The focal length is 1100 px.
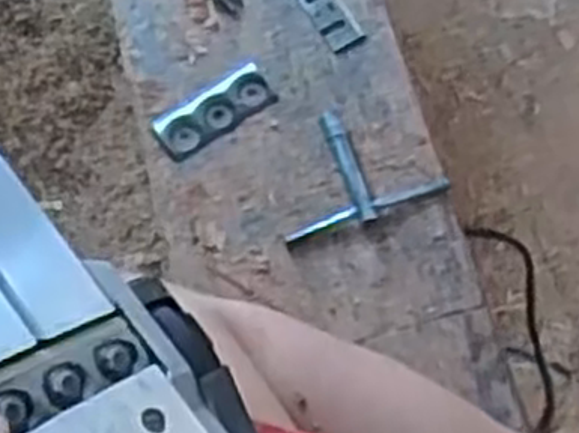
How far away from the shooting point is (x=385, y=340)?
0.649m

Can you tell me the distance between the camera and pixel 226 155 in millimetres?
686

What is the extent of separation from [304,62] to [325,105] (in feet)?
0.112

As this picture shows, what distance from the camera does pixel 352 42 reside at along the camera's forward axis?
0.714m

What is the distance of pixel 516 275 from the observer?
1.301m

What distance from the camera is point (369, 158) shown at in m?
0.682

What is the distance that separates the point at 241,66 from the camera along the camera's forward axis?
707 mm

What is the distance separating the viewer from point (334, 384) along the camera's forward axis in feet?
1.791

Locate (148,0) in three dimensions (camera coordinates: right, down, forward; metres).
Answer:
(-0.095, -0.145, 0.732)

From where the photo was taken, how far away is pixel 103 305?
454 mm

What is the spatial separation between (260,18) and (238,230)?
14.7 centimetres

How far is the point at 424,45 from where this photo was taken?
4.632ft

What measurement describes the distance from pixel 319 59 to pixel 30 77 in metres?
0.588

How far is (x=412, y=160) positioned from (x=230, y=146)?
11.4 cm

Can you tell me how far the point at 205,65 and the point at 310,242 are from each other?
139 mm

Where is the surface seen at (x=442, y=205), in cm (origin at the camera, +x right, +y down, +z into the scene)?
(9.3, -0.7, 67.2)

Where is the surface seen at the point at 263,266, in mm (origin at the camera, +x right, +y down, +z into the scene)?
(-15, 30, 664)
